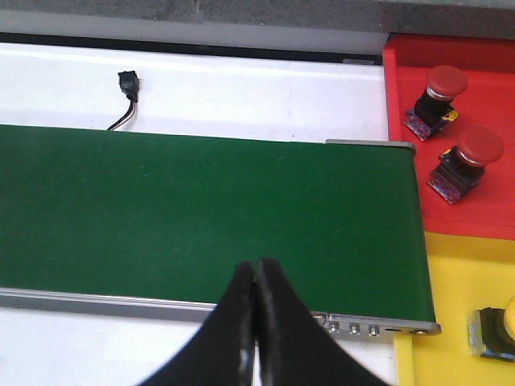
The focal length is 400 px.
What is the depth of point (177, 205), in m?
0.324
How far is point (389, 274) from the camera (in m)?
0.294
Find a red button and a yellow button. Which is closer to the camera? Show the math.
Red button: pixel (447, 80), depth ≈ 37.2 cm
Yellow button: pixel (510, 309), depth ≈ 27.3 cm
Depths: 27.3 < 37.2
Closer: yellow button
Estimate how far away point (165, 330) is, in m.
0.341
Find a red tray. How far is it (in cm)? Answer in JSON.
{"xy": [485, 213], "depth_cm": 38.5}
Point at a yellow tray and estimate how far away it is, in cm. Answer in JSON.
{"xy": [471, 268], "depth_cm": 36.0}
